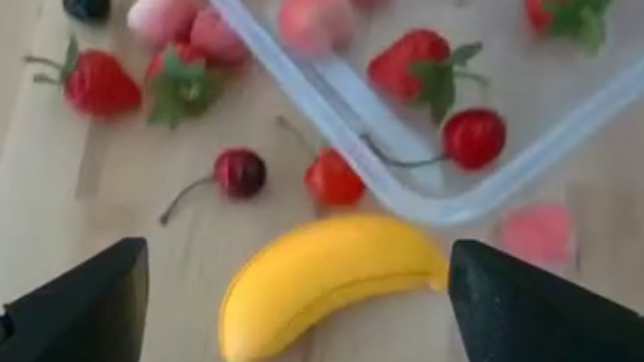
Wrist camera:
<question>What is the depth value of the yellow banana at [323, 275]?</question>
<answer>22.9cm</answer>
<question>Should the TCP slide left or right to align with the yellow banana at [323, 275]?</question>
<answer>Right</answer>
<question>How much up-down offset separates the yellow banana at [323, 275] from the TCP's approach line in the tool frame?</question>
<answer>6.5cm down</answer>
